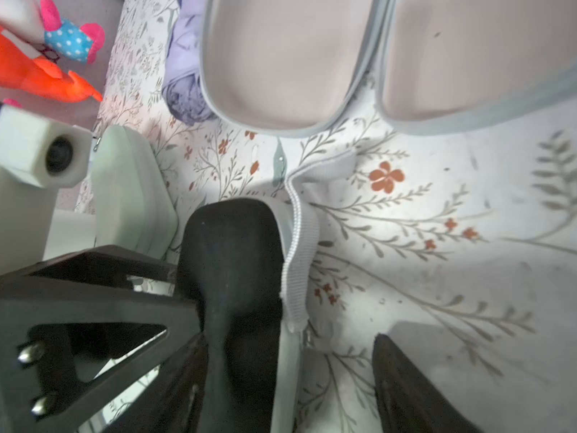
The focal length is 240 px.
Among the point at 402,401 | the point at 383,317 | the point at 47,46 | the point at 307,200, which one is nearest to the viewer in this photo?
the point at 402,401

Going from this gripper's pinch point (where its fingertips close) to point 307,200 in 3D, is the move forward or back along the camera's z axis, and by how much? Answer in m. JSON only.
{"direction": "forward", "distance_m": 0.038}

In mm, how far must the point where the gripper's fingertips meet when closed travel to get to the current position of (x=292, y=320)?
10

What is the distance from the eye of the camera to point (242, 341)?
10.7cm

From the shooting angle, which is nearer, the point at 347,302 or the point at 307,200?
the point at 347,302

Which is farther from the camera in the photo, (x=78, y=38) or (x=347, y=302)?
(x=78, y=38)

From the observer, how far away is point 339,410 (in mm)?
106

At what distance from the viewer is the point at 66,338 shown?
0.373 feet

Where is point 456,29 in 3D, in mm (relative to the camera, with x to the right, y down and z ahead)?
(68, -71, 96)

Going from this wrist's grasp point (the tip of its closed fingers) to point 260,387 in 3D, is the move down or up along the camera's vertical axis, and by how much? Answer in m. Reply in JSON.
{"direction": "down", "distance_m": 0.017}

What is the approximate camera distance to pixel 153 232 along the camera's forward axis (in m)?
0.203

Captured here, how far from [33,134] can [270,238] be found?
0.112 m

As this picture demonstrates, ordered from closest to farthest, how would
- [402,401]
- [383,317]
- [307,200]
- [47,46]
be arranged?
[402,401], [383,317], [307,200], [47,46]

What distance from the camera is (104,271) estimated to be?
15.3 centimetres

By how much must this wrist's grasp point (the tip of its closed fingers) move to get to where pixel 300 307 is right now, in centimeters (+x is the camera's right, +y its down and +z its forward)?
(0.4, -1.2, 1.1)

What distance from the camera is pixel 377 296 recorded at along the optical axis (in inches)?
4.04

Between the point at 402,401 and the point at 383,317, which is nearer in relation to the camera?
the point at 402,401

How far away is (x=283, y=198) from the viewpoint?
0.146 m

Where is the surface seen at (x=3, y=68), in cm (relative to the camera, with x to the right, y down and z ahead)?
(-52.2, -25.3, 44.0)

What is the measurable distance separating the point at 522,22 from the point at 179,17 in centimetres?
20.1

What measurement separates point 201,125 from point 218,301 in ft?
0.561

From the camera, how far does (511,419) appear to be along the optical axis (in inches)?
2.88

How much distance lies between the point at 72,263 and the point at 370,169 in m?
0.173

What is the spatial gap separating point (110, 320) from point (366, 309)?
11.3 cm

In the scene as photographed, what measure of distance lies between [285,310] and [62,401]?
106 mm

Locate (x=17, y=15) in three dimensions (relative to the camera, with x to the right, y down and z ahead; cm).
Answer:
(-49.7, -34.3, 43.9)

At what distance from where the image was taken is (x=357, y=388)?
10.2cm
